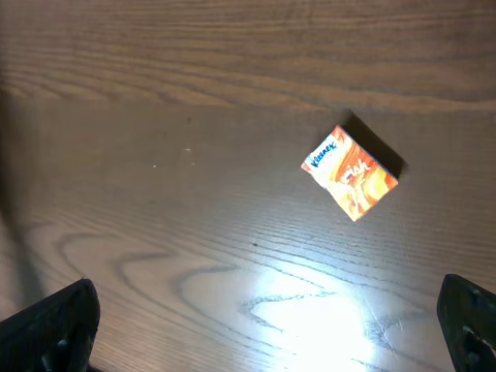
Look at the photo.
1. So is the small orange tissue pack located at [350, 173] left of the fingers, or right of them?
Right.
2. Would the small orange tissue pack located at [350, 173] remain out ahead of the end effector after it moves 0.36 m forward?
Nope.
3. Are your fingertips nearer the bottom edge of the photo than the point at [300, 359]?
Nope.
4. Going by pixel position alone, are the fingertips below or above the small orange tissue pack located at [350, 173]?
Below.
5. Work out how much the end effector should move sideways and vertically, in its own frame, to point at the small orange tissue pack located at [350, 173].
Right: 0.076 m, then down: 0.041 m.
